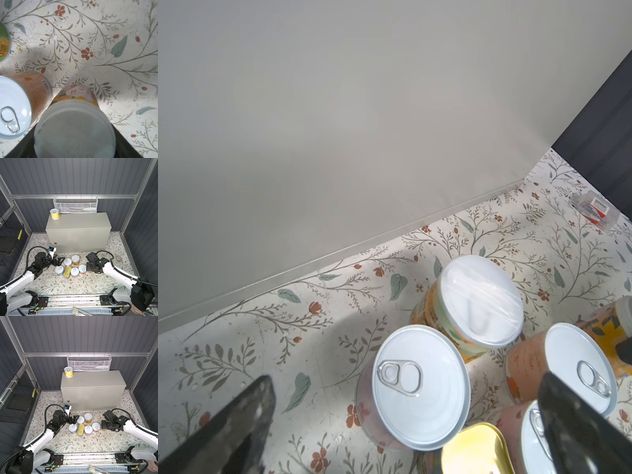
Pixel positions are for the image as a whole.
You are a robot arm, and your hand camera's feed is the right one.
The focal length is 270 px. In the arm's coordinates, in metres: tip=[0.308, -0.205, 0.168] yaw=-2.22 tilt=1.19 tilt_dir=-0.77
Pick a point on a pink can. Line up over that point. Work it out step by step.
Pink can: pixel (419, 386)
Spot straight below the gripper: (343, 439)
Gap right in the picture ≈ 0.041 m
Gap up in the picture ≈ 0.025 m
Picture right, in the arm's axes = (cos(yaw), sin(yaw)) = (cos(-2.22), sin(-2.22)) = (-0.605, -0.797)
Picture up, in the arm's axes = (-sin(yaw), cos(yaw)) = (0.797, -0.605)
Move = gap right × picture right + gap up × picture up = 0.041 × (-0.605, -0.797) + 0.025 × (0.797, -0.605) = (-0.005, -0.048) m
New position = tip + move = (0.308, -0.205) + (-0.005, -0.048) = (0.303, -0.253) m
Distance to move = √((-0.005)² + (-0.048)²) = 0.048 m
Lined up before moving (within 0.02 m)? 0.048 ≥ 0.02, so no
